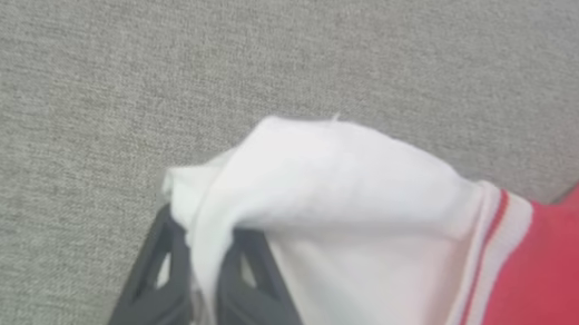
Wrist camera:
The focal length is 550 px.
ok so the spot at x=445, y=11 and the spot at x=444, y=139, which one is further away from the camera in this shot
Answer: spot at x=445, y=11
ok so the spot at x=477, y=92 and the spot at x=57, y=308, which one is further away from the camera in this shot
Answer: spot at x=477, y=92
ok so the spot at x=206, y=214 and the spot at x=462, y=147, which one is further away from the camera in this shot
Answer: spot at x=462, y=147
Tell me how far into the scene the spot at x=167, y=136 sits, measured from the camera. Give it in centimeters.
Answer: 18
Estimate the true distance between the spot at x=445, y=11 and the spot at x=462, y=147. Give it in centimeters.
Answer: 8
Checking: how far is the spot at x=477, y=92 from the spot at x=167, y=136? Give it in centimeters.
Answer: 14
